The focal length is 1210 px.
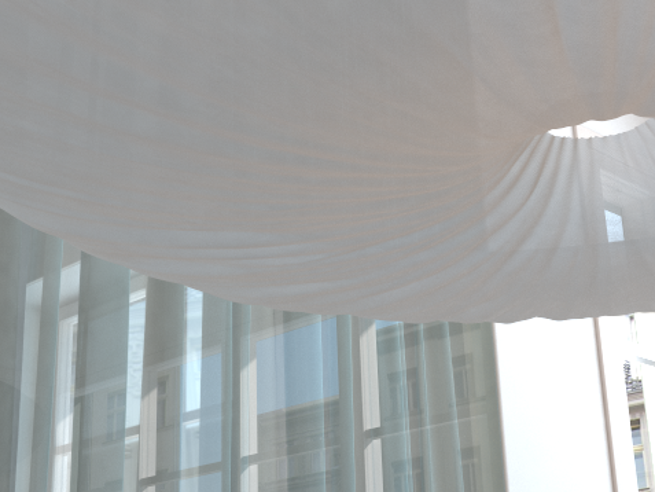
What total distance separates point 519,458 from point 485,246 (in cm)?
172

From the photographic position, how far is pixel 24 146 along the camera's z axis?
109 centimetres

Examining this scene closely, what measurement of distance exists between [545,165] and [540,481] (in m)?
1.85

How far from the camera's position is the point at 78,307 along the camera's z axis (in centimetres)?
211

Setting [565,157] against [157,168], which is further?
[565,157]

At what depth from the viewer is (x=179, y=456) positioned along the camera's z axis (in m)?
2.18

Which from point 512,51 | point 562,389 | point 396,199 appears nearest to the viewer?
point 512,51

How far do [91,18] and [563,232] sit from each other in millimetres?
605

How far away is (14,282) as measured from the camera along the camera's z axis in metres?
2.02

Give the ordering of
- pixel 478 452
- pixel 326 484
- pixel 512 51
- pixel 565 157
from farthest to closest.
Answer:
pixel 478 452, pixel 326 484, pixel 565 157, pixel 512 51

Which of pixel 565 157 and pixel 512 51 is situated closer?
pixel 512 51

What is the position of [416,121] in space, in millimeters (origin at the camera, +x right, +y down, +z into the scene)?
(72, -100, 981)

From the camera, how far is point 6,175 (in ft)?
3.87

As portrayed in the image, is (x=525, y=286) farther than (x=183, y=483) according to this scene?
No

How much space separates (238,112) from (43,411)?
1167 mm

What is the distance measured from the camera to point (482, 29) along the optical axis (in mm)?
851

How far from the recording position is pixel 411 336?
2.74 metres

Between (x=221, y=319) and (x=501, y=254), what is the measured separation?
1.12 meters

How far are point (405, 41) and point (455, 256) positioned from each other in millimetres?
465

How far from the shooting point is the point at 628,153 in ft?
4.02

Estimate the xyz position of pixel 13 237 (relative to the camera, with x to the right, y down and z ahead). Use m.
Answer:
(-0.53, -0.02, 2.05)

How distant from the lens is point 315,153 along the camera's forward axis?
103 centimetres

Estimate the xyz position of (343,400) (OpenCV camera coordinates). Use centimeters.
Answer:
(3, 32, 252)
